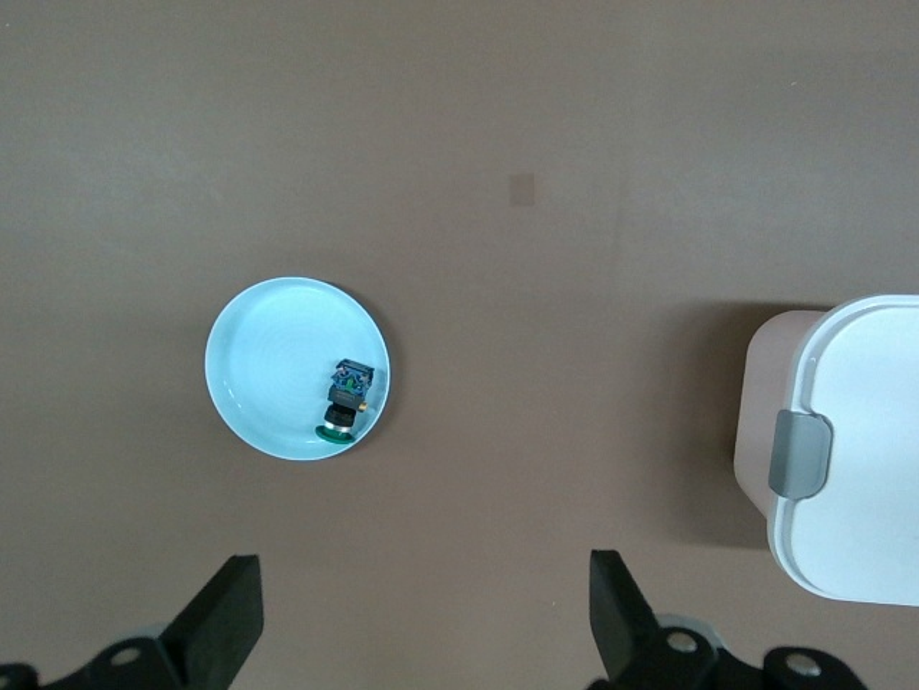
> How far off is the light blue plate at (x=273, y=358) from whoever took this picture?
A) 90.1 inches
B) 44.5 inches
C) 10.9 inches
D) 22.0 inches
D)
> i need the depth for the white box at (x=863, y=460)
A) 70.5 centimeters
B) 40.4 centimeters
B)
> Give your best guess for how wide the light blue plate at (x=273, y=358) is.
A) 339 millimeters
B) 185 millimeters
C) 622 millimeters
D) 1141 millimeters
B)
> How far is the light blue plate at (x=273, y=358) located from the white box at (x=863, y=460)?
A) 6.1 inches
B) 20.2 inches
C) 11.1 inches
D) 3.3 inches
B)
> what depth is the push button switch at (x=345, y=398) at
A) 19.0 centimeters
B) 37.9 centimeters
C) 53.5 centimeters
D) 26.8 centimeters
C)
